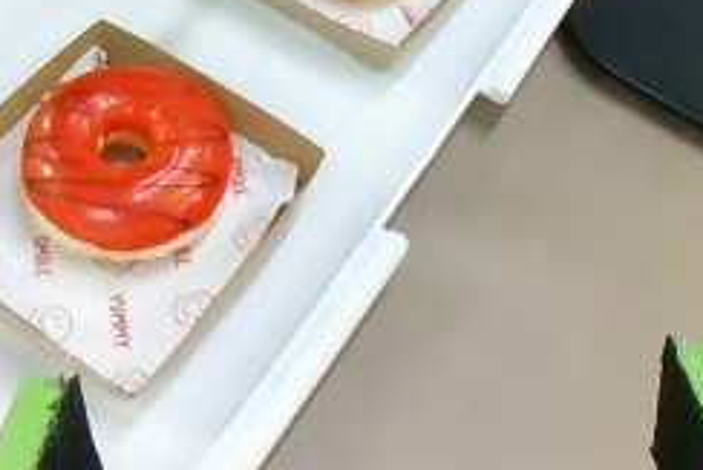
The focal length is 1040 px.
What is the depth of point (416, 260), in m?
0.480
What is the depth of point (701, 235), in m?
0.512
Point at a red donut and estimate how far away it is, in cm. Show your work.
Position in the image: (128, 148)
Endpoints: (21, 162), (231, 162)
Apparent size = 231 − 21 = 210 px
Actual size ≈ 9.3 cm
Distance = focal length × actual size ÷ apparent size = 1040 × 9.3 ÷ 210 = 46.1 cm
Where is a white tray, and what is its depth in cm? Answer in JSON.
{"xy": [185, 442], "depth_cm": 40.7}
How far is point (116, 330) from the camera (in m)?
0.429
